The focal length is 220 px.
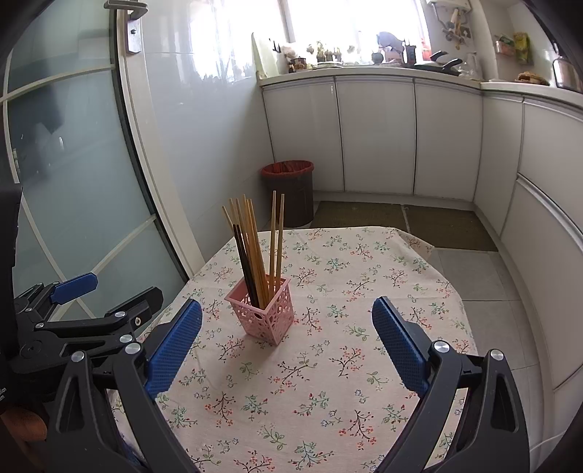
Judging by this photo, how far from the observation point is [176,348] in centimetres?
8.0

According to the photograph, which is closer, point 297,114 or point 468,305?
point 468,305

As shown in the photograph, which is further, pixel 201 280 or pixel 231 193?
pixel 231 193

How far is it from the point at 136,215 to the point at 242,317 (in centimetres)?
31.2

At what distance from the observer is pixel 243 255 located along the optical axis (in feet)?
1.162

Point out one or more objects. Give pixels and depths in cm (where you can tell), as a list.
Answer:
- floral tablecloth [328,364]: 31.0 cm
- pink perforated holder [263,311]: 29.6 cm
- red liner [290,166]

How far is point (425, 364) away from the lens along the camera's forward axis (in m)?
0.061

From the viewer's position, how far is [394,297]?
39.2 centimetres

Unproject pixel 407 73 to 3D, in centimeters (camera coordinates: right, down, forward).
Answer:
(57.0, -79.7, 72.4)

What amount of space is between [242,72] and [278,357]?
3.708 ft

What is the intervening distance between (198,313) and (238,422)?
0.263 metres

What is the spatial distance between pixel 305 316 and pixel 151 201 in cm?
39.9

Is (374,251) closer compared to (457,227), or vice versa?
(374,251)

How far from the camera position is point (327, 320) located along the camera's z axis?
1.254ft

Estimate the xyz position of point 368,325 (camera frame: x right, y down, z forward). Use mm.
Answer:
(141, 147, 353)

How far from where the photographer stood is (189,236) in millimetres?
547

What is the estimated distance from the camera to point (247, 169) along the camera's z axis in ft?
3.294

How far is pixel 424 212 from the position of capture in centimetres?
108.8
